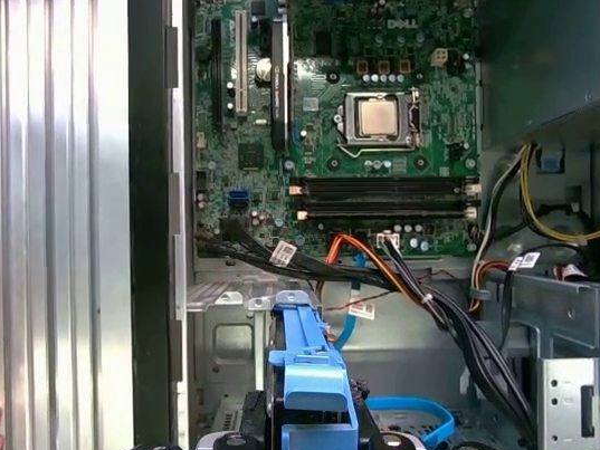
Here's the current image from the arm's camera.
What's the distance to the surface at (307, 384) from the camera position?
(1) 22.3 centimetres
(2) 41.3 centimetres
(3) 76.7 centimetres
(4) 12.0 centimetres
4
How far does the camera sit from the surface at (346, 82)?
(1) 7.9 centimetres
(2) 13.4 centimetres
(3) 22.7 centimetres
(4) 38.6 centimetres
4
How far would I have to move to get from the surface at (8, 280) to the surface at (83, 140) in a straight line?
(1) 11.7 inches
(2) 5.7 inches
2
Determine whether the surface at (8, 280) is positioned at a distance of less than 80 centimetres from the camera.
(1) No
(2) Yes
2
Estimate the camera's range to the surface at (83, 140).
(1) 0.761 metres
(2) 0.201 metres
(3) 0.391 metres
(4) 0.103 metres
3
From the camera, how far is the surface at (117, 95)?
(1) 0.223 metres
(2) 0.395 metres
2
